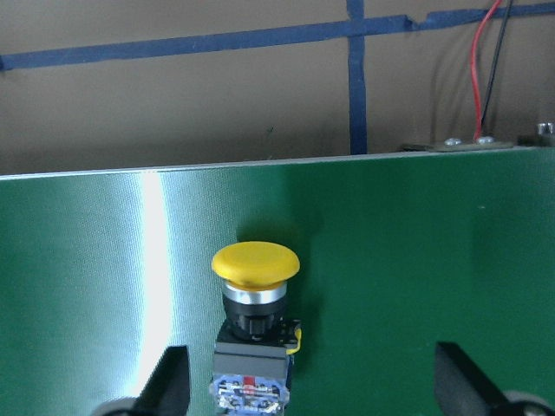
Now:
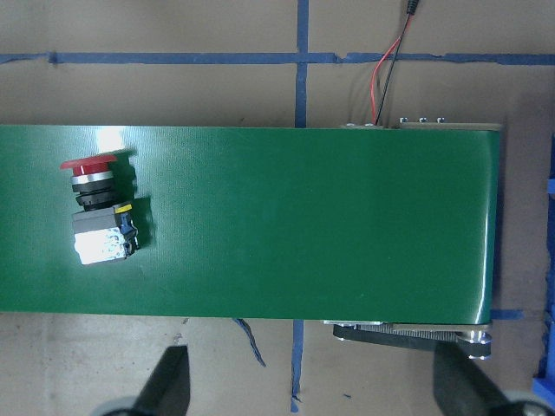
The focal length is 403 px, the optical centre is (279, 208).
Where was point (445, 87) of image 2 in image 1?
out of view
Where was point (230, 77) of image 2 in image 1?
[248, 68]
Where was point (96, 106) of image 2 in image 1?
[64, 127]
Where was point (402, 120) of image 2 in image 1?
[544, 128]
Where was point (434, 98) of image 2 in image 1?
out of view
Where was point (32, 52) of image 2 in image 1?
out of view
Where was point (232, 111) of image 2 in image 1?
[256, 119]
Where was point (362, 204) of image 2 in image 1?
[478, 273]
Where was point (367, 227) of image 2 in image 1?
[487, 308]
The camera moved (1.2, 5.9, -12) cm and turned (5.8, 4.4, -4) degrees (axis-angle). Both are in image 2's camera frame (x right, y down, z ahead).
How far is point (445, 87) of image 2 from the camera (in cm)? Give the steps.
In image 1: out of view, so can't triangulate
Depth ≈ 37.2 cm
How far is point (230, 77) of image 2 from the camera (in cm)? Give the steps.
In image 1: (248, 68)
Lens distortion: small
With the camera's turn undone = (248, 68) rotated by (-5.8, -4.4, 4) degrees = (226, 109)
Parallax in y = 109 − 77 = 32 px
Pixels from centre = 109 − 208 = -99 px
Depth = (focal length × move down − pixels from centre × move ahead) ÷ parallax = (403 × 5.9 − (-99) × (-12)) ÷ 32 = (2377.7 − 1188) ÷ 32 = 1189.7 ÷ 32 = 37.2 cm
